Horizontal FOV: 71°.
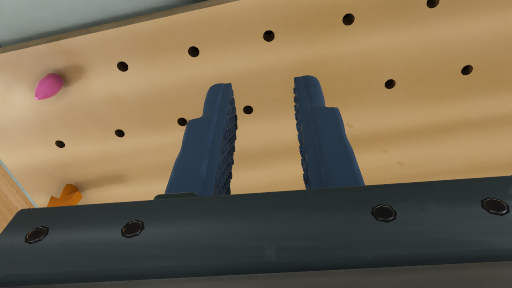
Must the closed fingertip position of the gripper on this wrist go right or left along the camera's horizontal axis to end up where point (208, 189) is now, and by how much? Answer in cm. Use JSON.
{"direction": "left", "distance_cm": 1.7}

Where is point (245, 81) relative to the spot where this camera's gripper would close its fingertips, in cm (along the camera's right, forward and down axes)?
(-1.1, 8.5, -2.3)

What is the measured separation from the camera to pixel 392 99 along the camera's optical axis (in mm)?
255

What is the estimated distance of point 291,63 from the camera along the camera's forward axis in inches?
9.44

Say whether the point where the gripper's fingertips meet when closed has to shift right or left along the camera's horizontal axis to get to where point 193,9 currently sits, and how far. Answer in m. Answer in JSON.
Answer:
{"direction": "left", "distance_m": 0.042}

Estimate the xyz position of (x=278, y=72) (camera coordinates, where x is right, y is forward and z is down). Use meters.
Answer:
(0.015, 0.244, -0.048)

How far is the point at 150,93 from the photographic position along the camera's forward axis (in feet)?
0.833

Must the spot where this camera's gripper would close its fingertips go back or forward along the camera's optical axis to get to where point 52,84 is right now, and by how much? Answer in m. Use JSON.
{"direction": "forward", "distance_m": 0.074}

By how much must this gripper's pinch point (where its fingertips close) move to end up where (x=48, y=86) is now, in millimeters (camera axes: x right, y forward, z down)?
(-138, 72, -17)

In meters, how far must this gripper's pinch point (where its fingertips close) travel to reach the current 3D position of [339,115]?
0.046

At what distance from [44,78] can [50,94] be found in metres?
0.012

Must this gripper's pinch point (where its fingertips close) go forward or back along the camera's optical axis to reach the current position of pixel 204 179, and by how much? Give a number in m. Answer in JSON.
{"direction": "back", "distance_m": 0.057}

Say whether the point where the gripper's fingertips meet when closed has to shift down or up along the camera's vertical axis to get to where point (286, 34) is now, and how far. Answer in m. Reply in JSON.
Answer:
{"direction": "up", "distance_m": 0.049}

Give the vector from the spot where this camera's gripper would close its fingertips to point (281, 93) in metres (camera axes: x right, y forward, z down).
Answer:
(0.014, 0.090, -0.015)

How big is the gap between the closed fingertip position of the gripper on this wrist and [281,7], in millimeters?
85

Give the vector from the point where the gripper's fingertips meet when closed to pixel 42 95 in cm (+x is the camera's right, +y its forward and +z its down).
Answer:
(-14.0, 6.8, -1.1)

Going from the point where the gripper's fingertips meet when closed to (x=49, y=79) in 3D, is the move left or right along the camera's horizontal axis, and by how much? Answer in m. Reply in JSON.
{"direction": "left", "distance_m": 0.140}

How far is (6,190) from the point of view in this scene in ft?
5.007

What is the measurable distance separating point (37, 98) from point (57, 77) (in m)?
0.023

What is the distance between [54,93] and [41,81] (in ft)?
0.034
